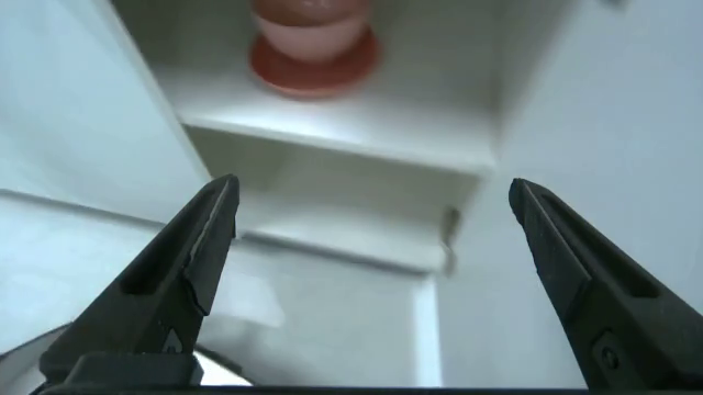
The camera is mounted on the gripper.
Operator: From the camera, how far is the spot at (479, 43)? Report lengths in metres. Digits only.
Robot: 0.495
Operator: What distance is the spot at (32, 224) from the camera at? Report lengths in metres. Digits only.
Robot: 0.834
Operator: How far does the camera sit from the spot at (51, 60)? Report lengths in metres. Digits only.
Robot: 0.372
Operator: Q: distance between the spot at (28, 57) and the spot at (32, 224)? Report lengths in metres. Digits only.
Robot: 0.652
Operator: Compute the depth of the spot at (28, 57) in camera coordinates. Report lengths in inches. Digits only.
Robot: 14.7
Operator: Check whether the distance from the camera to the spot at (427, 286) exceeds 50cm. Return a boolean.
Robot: true
